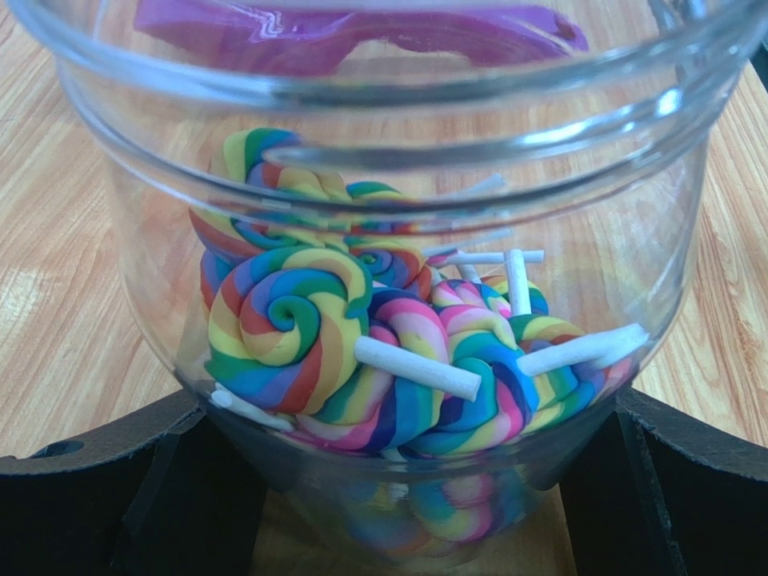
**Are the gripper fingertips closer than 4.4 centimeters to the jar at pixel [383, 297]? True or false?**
false

